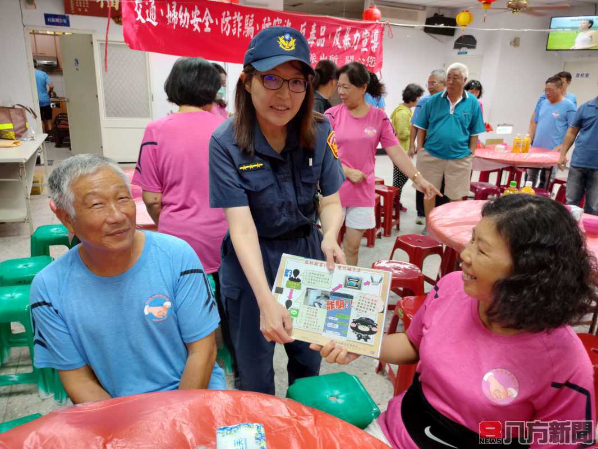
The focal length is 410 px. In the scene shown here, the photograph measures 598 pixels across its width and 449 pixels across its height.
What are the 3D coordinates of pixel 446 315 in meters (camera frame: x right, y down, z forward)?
(0.43, 0.27, 1.21)

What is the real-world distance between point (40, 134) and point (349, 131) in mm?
5333

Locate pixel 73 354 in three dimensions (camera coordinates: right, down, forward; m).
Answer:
(-0.67, 0.39, 1.23)

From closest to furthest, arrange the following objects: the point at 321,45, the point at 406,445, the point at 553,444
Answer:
the point at 553,444 → the point at 406,445 → the point at 321,45

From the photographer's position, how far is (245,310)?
5.23 feet

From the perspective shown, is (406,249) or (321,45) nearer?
(406,249)

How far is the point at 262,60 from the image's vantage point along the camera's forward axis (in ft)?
4.08

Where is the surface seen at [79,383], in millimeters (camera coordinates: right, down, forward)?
(-665, 480, 1247)

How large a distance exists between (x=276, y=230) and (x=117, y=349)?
65 cm

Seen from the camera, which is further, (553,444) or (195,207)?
(195,207)

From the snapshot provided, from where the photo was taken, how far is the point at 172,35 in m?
3.98

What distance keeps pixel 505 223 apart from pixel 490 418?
509mm

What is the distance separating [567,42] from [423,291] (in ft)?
31.3

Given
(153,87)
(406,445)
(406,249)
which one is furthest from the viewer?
(153,87)

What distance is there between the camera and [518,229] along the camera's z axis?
1001mm

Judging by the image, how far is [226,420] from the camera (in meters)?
1.01

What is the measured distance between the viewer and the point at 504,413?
1055mm

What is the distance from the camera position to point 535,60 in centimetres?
1010

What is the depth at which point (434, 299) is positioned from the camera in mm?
1275

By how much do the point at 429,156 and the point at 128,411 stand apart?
3.91 meters

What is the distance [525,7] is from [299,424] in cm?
597

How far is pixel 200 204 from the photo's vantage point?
6.70ft
